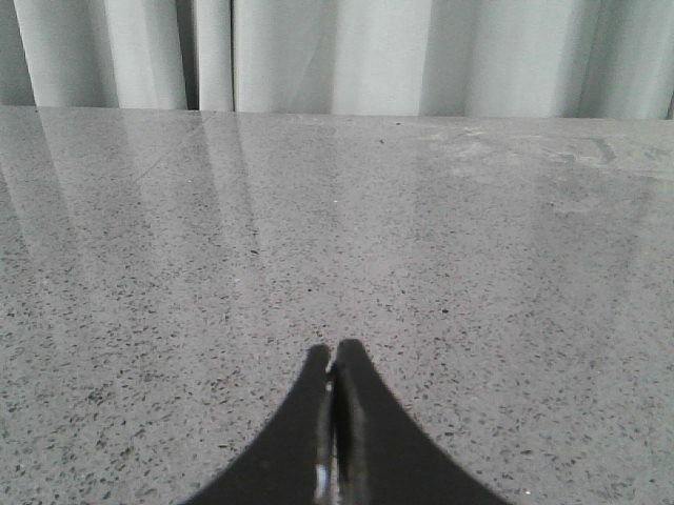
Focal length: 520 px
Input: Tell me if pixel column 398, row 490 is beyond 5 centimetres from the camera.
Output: yes
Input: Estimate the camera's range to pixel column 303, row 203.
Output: The z-distance from the camera to pixel column 303, row 203 is 40.0 centimetres.
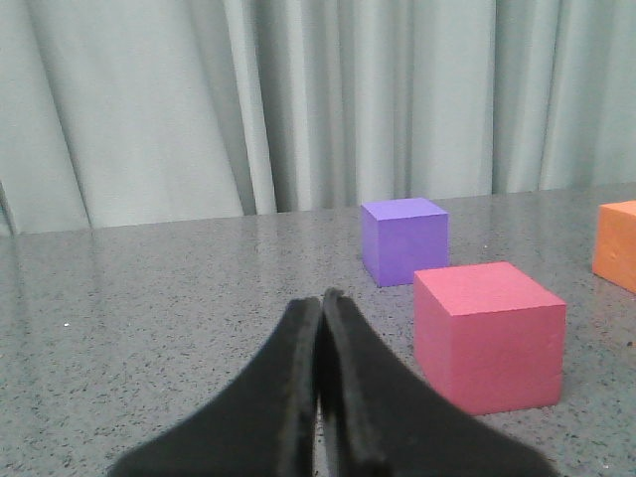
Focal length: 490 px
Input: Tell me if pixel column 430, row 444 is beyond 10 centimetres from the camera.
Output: no
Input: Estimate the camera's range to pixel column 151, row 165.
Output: The z-distance from the camera to pixel column 151, row 165 is 63.3 centimetres.
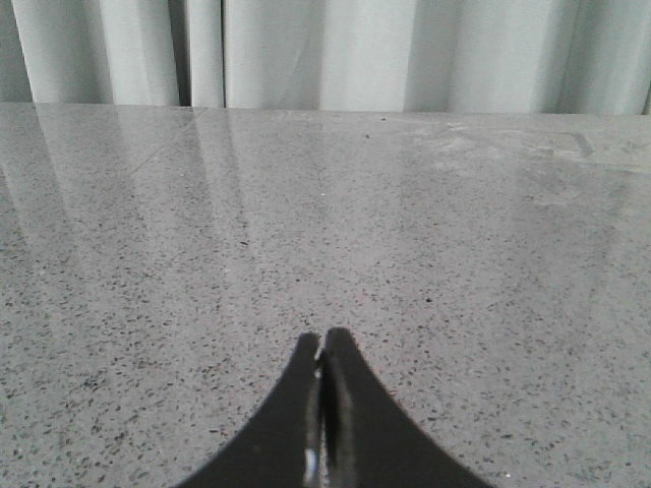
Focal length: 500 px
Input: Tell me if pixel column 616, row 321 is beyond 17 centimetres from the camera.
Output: yes
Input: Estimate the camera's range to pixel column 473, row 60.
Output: The z-distance from the camera to pixel column 473, row 60 is 62.5 centimetres.
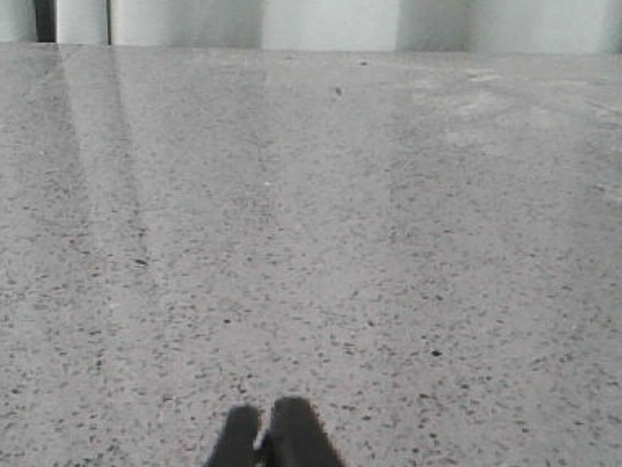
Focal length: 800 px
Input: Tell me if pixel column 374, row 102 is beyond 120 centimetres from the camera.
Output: no
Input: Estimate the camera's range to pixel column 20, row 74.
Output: The z-distance from the camera to pixel column 20, row 74 is 56.6 centimetres.
